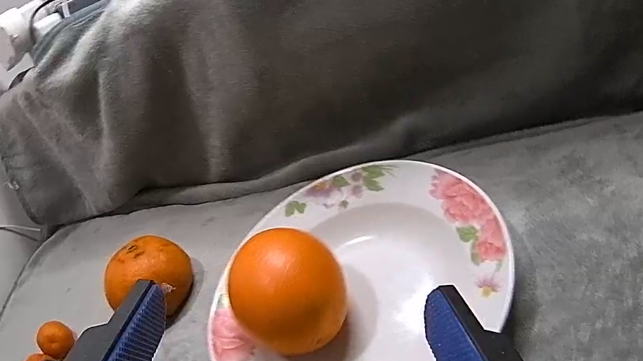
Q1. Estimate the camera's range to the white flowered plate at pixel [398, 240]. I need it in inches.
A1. Looks like 10.0 in.

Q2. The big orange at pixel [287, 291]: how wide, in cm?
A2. That'd be about 6.3 cm.

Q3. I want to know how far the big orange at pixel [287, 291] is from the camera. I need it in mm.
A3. The camera is 200 mm from the big orange at pixel [287, 291].

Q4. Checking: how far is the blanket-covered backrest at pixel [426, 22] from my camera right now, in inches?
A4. Roughly 9.7 in from the viewpoint.

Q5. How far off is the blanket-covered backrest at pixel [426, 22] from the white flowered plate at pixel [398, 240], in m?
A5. ~0.140 m

